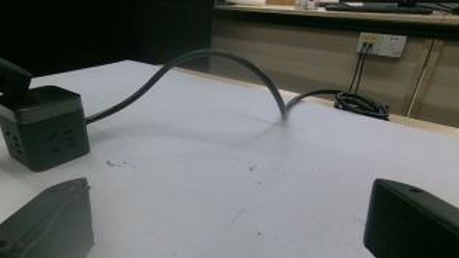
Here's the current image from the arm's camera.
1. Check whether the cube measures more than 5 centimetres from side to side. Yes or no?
Yes.
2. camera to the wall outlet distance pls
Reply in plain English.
Around 122.1 centimetres.
